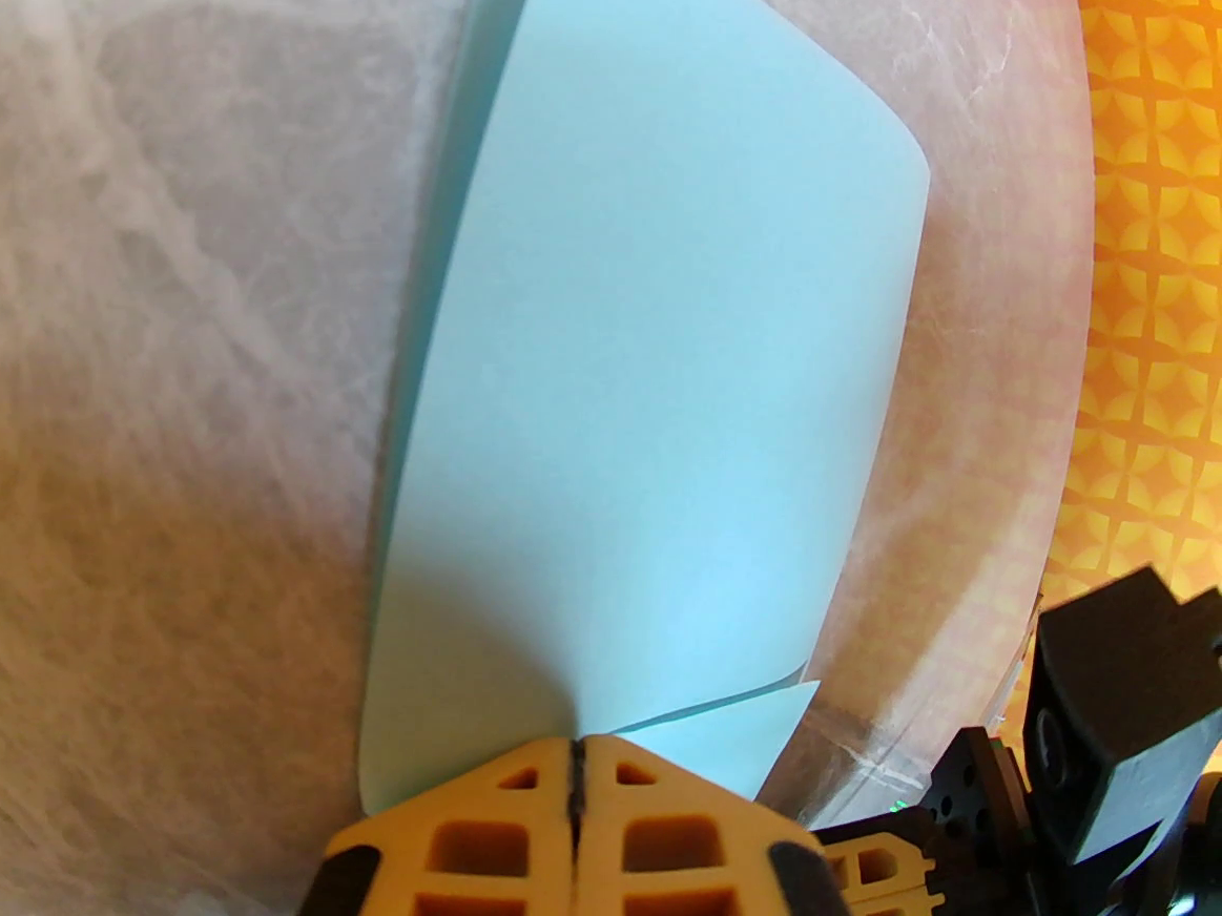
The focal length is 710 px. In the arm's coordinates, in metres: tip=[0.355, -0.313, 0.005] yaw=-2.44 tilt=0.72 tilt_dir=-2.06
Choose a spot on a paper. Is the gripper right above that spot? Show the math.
Paper: at (659, 369)
Going straight down, the gripper lands at: (513, 728)
Offset right in the image ≈ 0.018 m
Offset up in the image ≈ 0.050 m
Image right, in the arm's axes = (cos(yaw), sin(yaw)) = (cos(-2.44), sin(-2.44)) = (-0.764, -0.645)
Image up, in the arm's axes = (-sin(yaw), cos(yaw)) = (0.645, -0.764)
Move = offset right × image right + offset up × image up = 0.018 × (-0.764, -0.645) + 0.050 × (0.645, -0.764) = (0.018, -0.050) m
New position = tip + move = (0.355, -0.313) + (0.018, -0.050) = (0.373, -0.363) m
Distance to move = √(0.018² + (-0.050)²) = 0.053 m
Lined up (within 0.02 m)? 0.053 ≥ 0.02, so no
